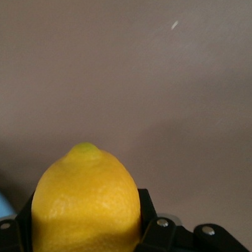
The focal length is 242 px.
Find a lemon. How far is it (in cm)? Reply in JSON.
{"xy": [85, 205], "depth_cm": 11.1}
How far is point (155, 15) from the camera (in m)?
0.259
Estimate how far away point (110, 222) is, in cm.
11.0
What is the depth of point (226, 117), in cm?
26.6
